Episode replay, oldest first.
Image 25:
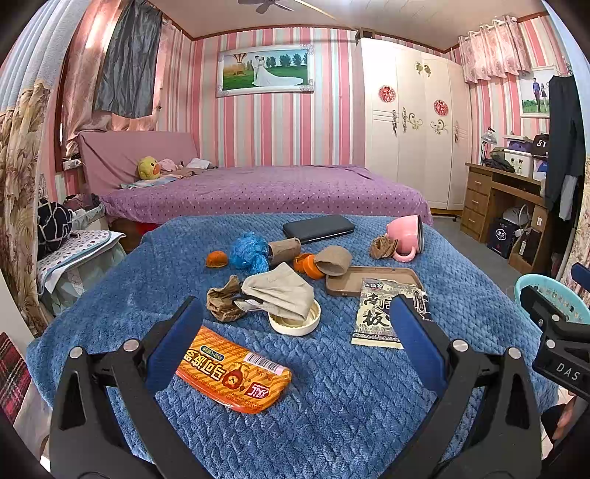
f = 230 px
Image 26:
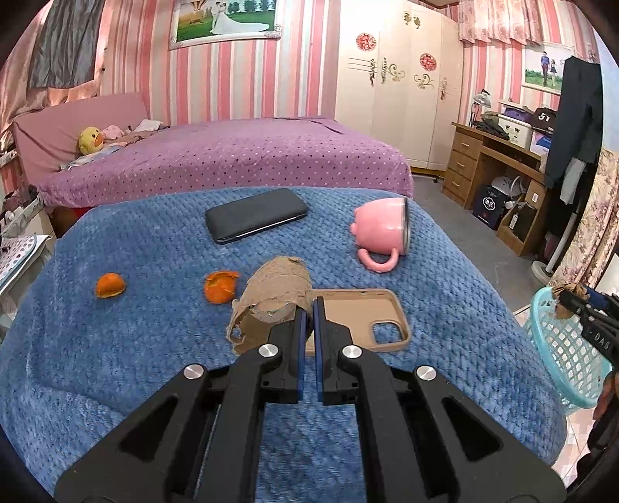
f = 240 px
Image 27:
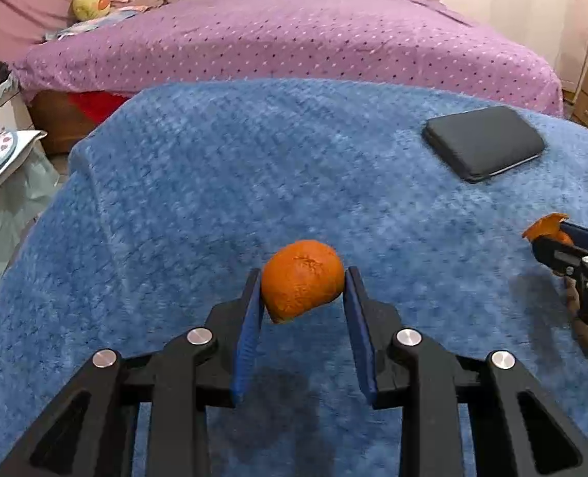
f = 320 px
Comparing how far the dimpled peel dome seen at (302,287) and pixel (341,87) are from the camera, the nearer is the dimpled peel dome seen at (302,287).
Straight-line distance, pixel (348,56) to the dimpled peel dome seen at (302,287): 2.7 ft.
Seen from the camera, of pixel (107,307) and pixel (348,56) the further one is pixel (348,56).
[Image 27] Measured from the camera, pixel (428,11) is 3.7 ft away.
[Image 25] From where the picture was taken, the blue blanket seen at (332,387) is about 0.6 ft away.
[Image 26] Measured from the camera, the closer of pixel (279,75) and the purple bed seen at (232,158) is the purple bed seen at (232,158).
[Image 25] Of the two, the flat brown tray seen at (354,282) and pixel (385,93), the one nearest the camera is the flat brown tray seen at (354,282).
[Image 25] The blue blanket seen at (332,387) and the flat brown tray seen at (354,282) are 0.6 ft apart.
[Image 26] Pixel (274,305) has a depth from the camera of 0.4 ft.
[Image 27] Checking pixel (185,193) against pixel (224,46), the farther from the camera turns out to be pixel (224,46).
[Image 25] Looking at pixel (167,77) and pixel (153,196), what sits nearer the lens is pixel (153,196).
